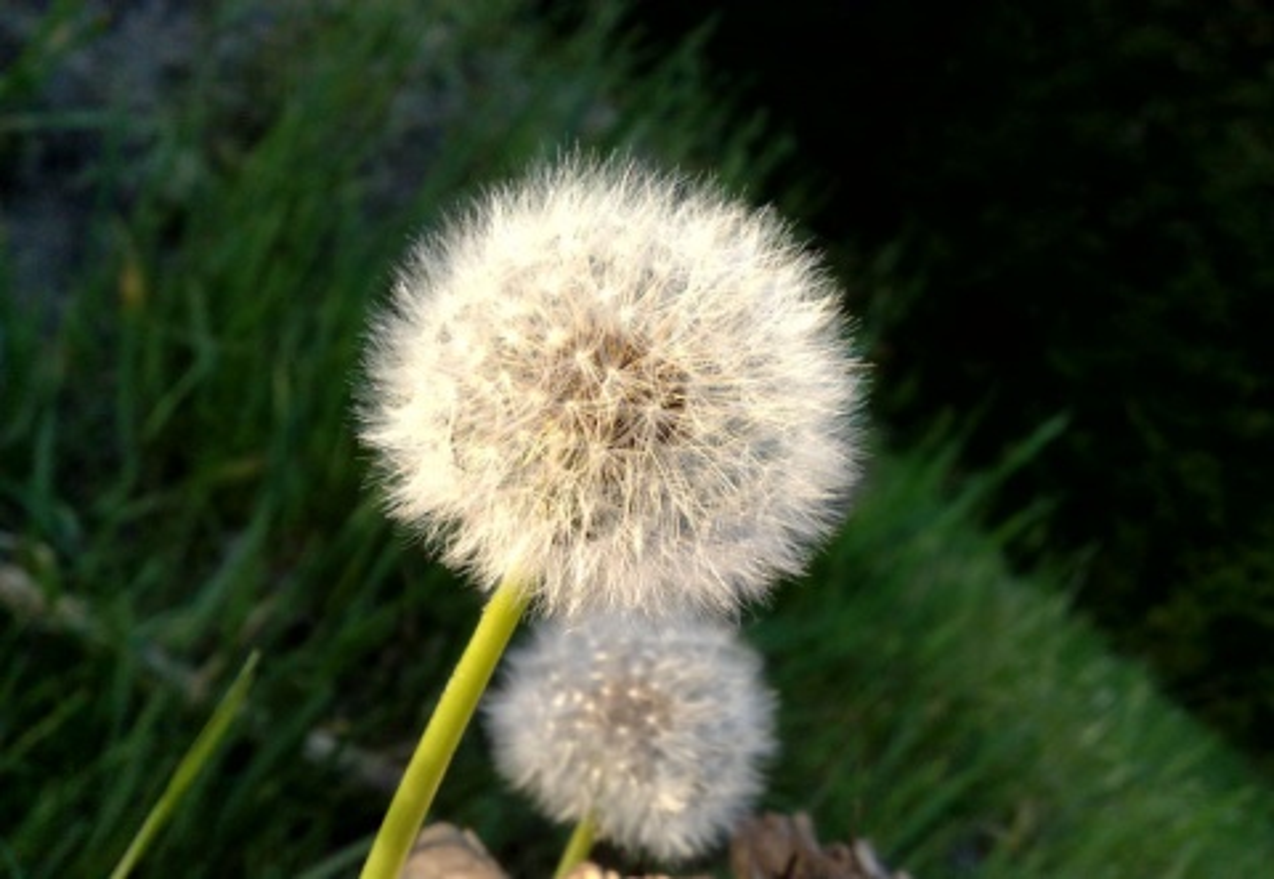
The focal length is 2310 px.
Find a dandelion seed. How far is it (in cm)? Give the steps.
Location: (617, 391)
Edges: (372, 338), (855, 455)
Size in pixels = sqrt((855 - 372)^2 + (455 - 338)^2) = 497 px
Real size ≈ 5.0 cm
Depth = focal length * real size / size in pixels = 2310 * 5.0 / 497 = 23.2 cm
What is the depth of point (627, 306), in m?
0.233
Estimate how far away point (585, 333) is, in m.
0.232
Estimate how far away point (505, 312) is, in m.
0.237
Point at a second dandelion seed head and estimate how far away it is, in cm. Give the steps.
Location: (635, 728)
Edges: (489, 702), (768, 755)
Size in pixels = sqrt((768 - 489)^2 + (755 - 702)^2) = 284 px
Real size ≈ 3.6 cm
Depth = focal length * real size / size in pixels = 2310 * 3.6 / 284 = 29.3 cm
